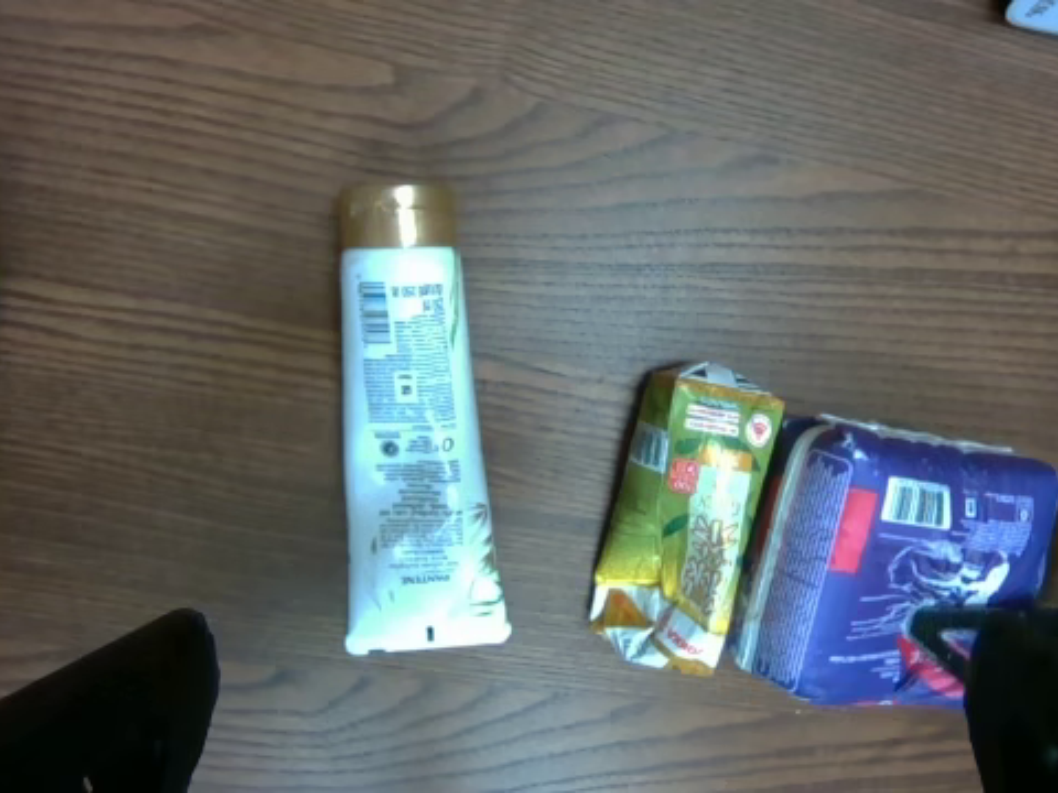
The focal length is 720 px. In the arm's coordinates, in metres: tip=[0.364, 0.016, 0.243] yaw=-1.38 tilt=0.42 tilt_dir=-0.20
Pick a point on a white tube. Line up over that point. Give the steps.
White tube: at (426, 587)
Going straight down, the gripper lands at: (489, 431)
Error right in the image ≈ -0.030 m
Error up in the image ≈ -0.069 m
Image right, in the arm's axes = (cos(yaw), sin(yaw)) = (cos(-1.38), sin(-1.38)) = (0.190, -0.982)
Image up, in the arm's axes = (-sin(yaw), cos(yaw)) = (0.982, 0.190)
Move = error right × image right + error up × image up = -0.030 × (0.190, -0.982) + (-0.069) × (0.982, 0.190) = (-0.073, 0.016) m
New position = tip + move = (0.364, 0.016) + (-0.073, 0.016) = (0.291, 0.032) m
Length of the move = √((-0.073)² + 0.016²) = 0.075 m
Lined up before the move (within 0.02 m)? 0.075 ≥ 0.02, so no
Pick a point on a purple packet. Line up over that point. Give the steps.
Purple packet: at (907, 516)
Going straight down, the gripper lands at: (489, 431)
Error right in the image ≈ 0.181 m
Error up in the image ≈ -0.033 m
Image right, in the arm's axes = (cos(yaw), sin(yaw)) = (cos(-1.38), sin(-1.38)) = (0.190, -0.982)
Image up, in the arm's axes = (-sin(yaw), cos(yaw)) = (0.982, 0.190)
Move = error right × image right + error up × image up = 0.181 × (0.190, -0.982) + (-0.033) × (0.982, 0.190) = (0.002, -0.184) m
New position = tip + move = (0.364, 0.016) + (0.002, -0.184) = (0.366, -0.168) m
Length of the move = √(0.002² + (-0.184)²) = 0.184 m
Lined up before the move (within 0.02 m)? 0.184 ≥ 0.02, so no
